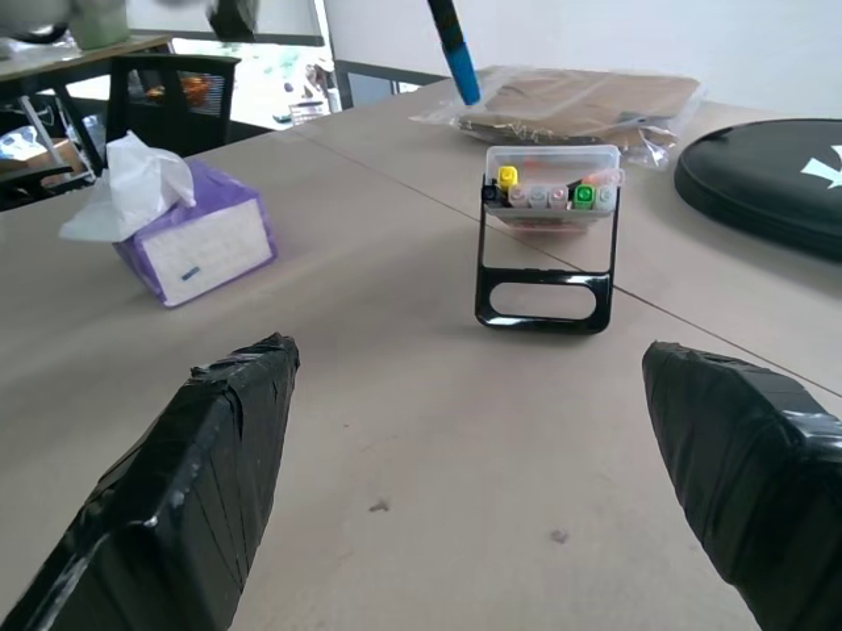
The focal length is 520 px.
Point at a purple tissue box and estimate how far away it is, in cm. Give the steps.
Position in the image: (203, 246)
Endpoints: (151, 289), (251, 189)
Apparent span = √((251 - 151)² + (289 - 189)²) = 141 px
Actual span ≈ 9.6 cm
Depth = focal length · actual span / apparent span = 520 · 9.6 / 141 = 35.4 cm
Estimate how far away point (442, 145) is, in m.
0.548
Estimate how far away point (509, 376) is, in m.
0.267
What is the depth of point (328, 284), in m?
0.352
